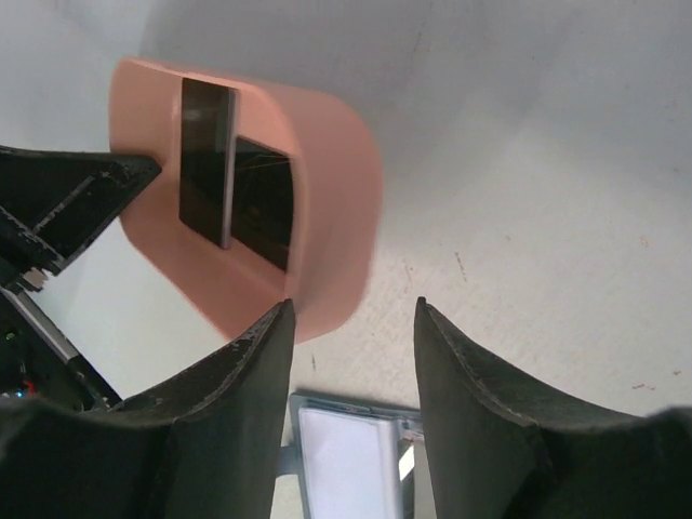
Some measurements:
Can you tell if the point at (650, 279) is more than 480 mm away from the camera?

No

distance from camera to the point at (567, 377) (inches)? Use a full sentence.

The point at (567, 377) has a depth from the camera of 8.5 in.

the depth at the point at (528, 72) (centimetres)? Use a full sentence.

The z-distance from the camera to the point at (528, 72) is 19.8 cm.

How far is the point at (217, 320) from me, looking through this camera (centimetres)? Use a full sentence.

The distance between the lens and the point at (217, 320) is 21.4 cm.

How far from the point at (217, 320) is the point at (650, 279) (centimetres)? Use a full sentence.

From the point at (650, 279) to the point at (217, 320) it is 18.9 cm.

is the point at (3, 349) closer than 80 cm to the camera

Yes

